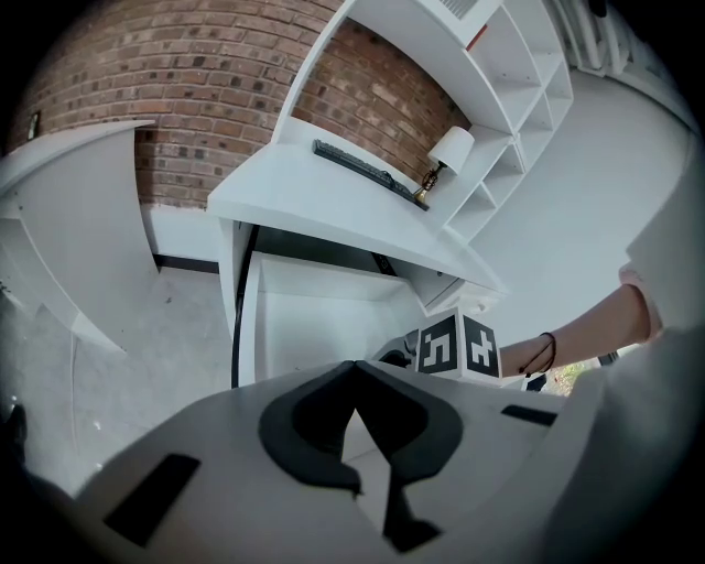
What's the as-the-crow-flies distance from the surface at column 286, row 138 to the surface at column 355, row 424? Use a full sentence.
The vector from the surface at column 286, row 138 to the surface at column 355, row 424 has a length of 0.751 m.
What distance is the lamp near column 446, row 149 from the camera at? Use a full sentence.
The estimated depth of the lamp near column 446, row 149 from the camera is 0.503 m.
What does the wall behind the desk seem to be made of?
It seems to be made of brick.
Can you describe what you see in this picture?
A wrist-level view shows a black gripper in front of an open white drawer under a white desk with a keyboard and a lamp on it, with a brick wall behind and a person's arm beside a cube with black-and-white markers.
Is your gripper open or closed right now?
The gripper looks closed, with its fingertips meeting.
Work out how far the surface at column 375, row 294 is from the camera's viewpoint. Use a full sentence.
The depth of the surface at column 375, row 294 is 0.387 m.
What's the as-the-crow-flies distance from the keyboard near column 353, row 166 to the lamp near column 446, row 149? Use a full sentence.
The segment joining the keyboard near column 353, row 166 and the lamp near column 446, row 149 has a length of 0.403 m.
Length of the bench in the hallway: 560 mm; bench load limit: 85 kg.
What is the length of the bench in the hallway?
The bench in the hallway is 560 mm long.
